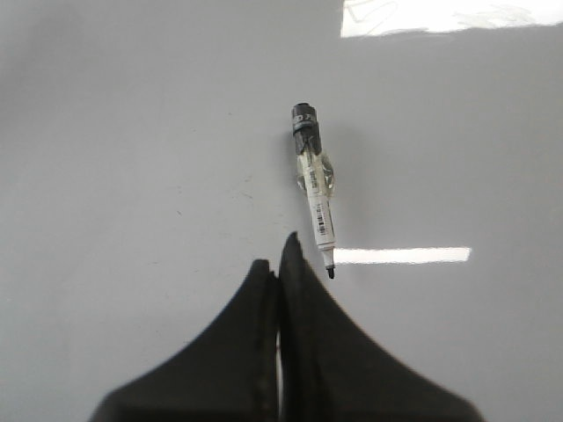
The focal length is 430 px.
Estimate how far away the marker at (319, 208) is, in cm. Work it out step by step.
True size ≈ 12.8 cm
Endpoints: (307, 104), (326, 269)
Apparent size = √((326 − 307)² + (269 − 104)²) = 166 px
Depth = focal length × true size / apparent size = 430 × 12.8 / 166 = 33.2 cm
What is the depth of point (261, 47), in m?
0.382
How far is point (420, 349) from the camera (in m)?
0.323
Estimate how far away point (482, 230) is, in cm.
34.0
